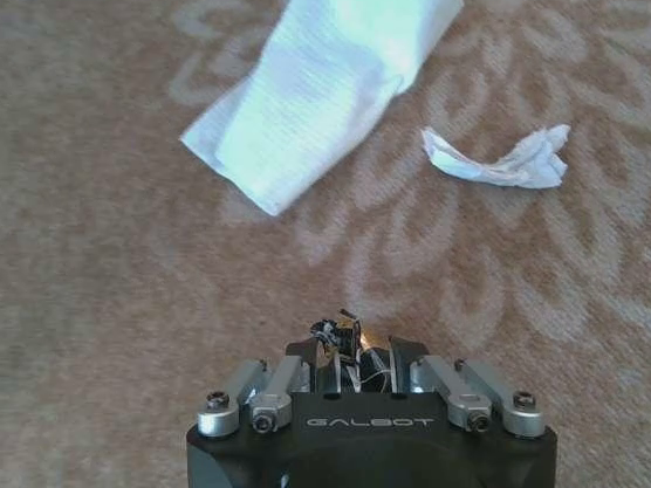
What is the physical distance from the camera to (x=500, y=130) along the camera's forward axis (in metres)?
0.272

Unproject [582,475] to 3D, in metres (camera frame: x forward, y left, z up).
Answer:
(0.217, -0.124, -0.112)

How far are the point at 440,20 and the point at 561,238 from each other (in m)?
0.141

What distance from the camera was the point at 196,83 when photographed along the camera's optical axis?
30.6cm

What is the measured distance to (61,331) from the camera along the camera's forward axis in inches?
10.59

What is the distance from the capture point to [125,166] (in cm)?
29.5

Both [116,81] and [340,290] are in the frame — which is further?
[116,81]

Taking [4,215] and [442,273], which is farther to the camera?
[4,215]

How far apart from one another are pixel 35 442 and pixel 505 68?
1.149 feet

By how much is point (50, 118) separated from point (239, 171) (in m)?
0.148

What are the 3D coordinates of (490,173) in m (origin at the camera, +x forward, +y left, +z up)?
(0.248, -0.090, 0.038)

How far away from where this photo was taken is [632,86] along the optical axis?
0.883ft

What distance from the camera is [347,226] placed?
26.6 centimetres

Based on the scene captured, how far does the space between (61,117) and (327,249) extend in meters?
0.206

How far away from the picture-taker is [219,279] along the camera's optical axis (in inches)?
10.54

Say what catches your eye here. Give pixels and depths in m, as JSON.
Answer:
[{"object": "napkin", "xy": [320, 81], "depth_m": 0.266}, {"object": "scrap", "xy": [529, 171], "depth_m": 0.249}]

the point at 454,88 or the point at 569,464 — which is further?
the point at 454,88

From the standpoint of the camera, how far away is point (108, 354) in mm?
262
